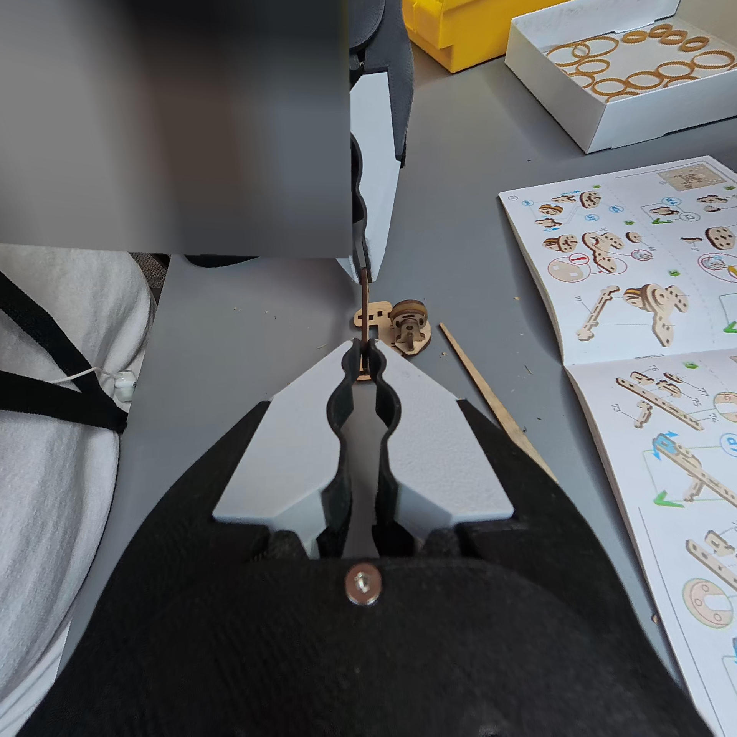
Tell me how far it is between the spot at pixel x=230, y=425 and the spot at pixel x=288, y=557. Use m. No need to be exact. Reply in plain English.

Straight-line distance, the spot at pixel x=230, y=425 to the spot at pixel x=288, y=557: 0.15 meters.

Order the strip seen at x=364, y=315 and the spot at pixel x=194, y=666 by distance to the camera: which is closest? Reply in plain English.

Measured from the camera, the closer of the strip seen at x=364, y=315 and the spot at pixel x=194, y=666 is the spot at pixel x=194, y=666.

How far is the spot at pixel x=223, y=339 away from the strip seen at x=364, y=315 (m)? No need to be exact. Reply in plain English.

Between the spot at pixel x=223, y=339 and the strip seen at x=364, y=315, the distance is 0.12 meters.

